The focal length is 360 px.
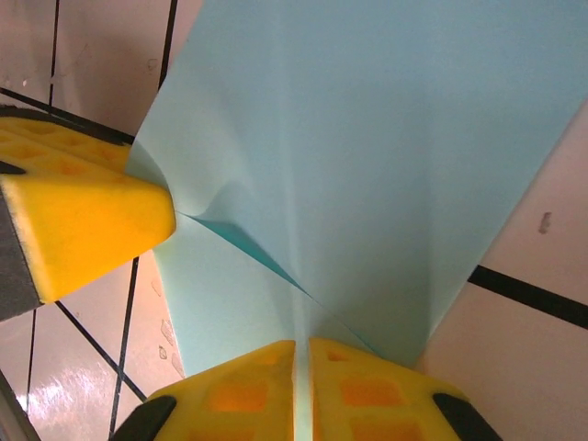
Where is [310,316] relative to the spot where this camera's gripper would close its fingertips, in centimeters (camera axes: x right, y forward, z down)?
(0.2, 0.3, -1.0)

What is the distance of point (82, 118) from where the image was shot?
0.170m

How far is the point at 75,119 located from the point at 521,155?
0.612 feet

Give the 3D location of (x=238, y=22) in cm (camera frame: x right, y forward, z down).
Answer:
(-1.6, 10.6, -5.9)

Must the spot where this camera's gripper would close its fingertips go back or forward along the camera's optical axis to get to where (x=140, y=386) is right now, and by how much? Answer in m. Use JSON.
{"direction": "forward", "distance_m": 0.057}

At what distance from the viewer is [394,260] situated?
3.21 inches

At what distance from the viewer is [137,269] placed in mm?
147

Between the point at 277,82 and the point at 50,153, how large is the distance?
0.068 metres

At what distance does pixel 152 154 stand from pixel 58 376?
0.531 feet

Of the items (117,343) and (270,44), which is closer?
(270,44)

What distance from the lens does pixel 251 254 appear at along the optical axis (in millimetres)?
107

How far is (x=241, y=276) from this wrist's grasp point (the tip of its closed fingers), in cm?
3.1

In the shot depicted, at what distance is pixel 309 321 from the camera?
0.096 metres

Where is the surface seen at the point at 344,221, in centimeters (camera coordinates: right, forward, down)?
(1.2, 8.9, -0.1)

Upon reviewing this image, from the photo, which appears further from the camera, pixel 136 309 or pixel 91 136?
pixel 136 309

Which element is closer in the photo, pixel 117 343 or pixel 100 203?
pixel 100 203

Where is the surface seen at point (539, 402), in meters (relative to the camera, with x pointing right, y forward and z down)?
(0.045, 0.066, 0.033)

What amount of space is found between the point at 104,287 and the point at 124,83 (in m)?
0.090

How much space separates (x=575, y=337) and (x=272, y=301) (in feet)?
0.224

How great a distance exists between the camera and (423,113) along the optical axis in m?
0.076

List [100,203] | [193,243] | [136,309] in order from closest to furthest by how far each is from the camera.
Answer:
[100,203], [193,243], [136,309]

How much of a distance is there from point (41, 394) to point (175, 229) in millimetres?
183

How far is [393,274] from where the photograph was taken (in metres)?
0.082

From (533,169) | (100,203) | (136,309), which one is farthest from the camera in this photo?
(136,309)

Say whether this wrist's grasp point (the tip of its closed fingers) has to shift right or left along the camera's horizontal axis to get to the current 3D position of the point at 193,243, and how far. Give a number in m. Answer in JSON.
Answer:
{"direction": "left", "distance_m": 0.035}

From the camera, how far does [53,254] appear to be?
9.0cm

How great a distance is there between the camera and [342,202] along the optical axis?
89 mm
